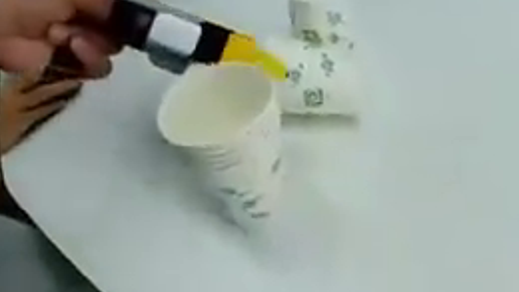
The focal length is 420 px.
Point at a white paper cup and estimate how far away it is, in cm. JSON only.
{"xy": [320, 87], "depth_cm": 33.7}
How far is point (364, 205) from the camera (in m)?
0.301
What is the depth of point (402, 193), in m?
0.301
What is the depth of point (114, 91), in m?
0.465
